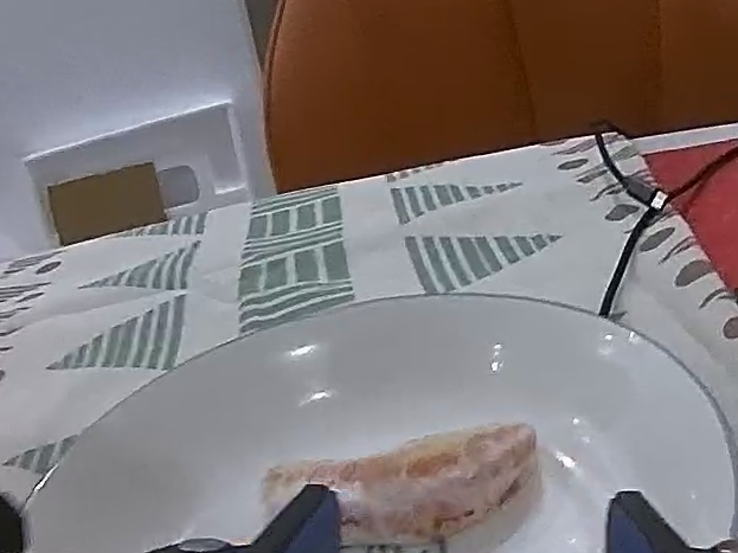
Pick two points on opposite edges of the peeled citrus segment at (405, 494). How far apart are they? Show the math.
Real span ~ 3.0 cm
Endpoints: (396, 446), (415, 543)
Apparent span = sqrt((415 - 396)**2 + (543 - 446)**2) = 99 px
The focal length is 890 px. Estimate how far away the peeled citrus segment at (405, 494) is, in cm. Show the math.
Distance from the camera = focal length * real span / apparent span = 890 * 3.0 / 99 = 27.0 cm
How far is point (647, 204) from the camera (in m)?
0.423
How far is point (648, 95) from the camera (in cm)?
79.4
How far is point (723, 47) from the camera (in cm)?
75.0
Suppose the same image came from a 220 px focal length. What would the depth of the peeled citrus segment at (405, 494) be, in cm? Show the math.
Distance from the camera = focal length * real span / apparent span = 220 * 3.0 / 99 = 6.7 cm
